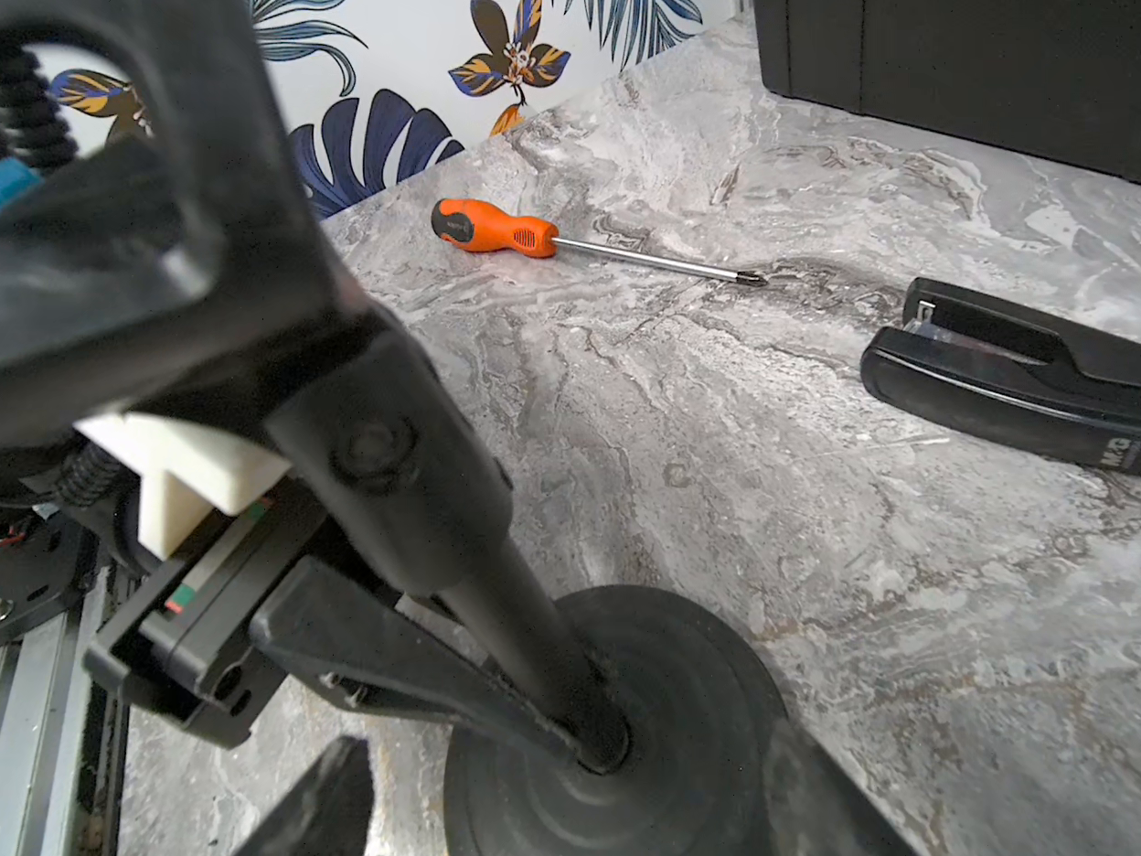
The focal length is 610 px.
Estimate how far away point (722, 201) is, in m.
0.42
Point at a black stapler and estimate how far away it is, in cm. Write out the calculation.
Pixel: (983, 365)
Edges: (1015, 447), (1056, 317)
Size in pixels = sqrt((1056 - 1015)**2 + (447 - 317)**2) = 136 px
Physical size ~ 4.9 cm
Distance = focal length * physical size / size in pixels = 610 * 4.9 / 136 = 22.0 cm
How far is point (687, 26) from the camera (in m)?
0.74
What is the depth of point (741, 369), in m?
0.30
